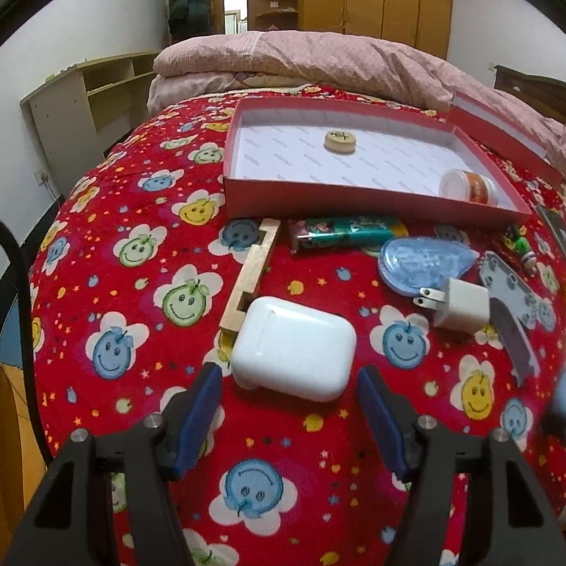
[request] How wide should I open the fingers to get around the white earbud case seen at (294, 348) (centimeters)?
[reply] 5.4 centimeters
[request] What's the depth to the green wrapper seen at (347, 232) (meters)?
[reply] 0.162 meters
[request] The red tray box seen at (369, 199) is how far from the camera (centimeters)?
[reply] 16.0 centimeters
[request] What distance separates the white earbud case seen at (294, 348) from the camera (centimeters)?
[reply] 11.7 centimeters
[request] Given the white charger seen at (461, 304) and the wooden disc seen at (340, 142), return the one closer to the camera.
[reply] The white charger
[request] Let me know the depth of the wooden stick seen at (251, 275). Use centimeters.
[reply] 14.4 centimeters
